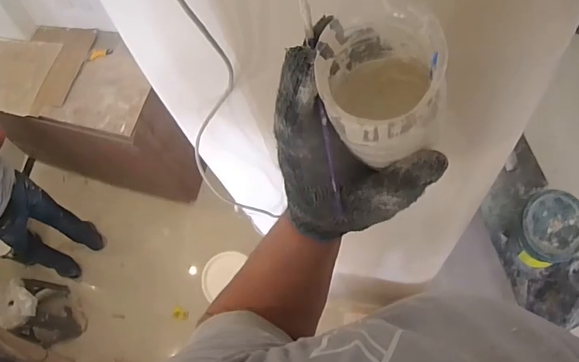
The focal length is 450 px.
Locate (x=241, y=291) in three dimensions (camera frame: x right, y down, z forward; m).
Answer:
(-0.050, 0.108, 0.431)

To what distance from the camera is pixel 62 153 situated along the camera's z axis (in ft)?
7.705

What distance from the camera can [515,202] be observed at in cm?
178.9

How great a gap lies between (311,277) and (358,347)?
112 mm

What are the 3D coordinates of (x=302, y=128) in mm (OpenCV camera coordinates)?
(8, -33, 280)

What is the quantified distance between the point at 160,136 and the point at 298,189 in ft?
5.771

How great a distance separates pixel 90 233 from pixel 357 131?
8.383ft

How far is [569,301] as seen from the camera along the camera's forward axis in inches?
62.71

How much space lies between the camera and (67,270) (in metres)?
2.557

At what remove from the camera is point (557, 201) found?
1521 millimetres

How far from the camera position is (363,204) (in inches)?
12.05

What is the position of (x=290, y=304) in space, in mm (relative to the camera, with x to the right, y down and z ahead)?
(-3, 119, 423)

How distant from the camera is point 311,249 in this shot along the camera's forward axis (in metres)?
0.386

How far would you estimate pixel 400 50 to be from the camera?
29.8 centimetres

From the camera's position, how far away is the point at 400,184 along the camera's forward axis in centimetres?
28.4
